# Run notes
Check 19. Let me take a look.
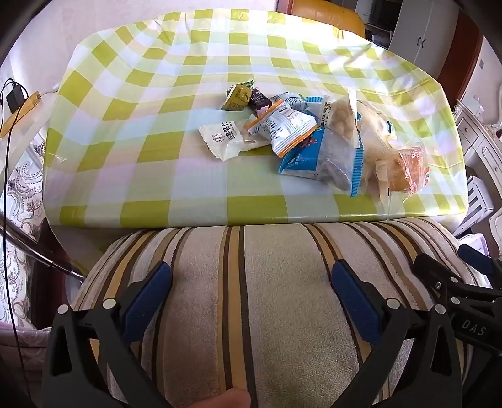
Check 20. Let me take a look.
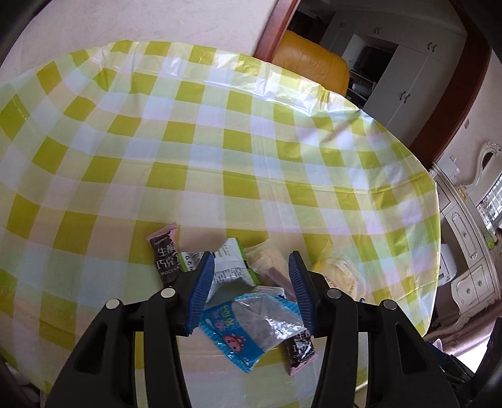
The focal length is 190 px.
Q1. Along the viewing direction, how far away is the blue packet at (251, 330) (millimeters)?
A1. 138mm

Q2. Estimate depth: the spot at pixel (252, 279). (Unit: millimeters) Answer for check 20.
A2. 194mm

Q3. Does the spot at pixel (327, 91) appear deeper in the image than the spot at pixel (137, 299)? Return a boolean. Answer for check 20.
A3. true

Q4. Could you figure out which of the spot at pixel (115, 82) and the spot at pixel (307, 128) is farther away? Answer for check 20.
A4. the spot at pixel (307, 128)

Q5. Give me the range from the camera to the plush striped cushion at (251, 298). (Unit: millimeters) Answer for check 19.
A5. 102mm

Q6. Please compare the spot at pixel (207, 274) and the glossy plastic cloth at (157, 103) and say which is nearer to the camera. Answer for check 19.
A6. the spot at pixel (207, 274)

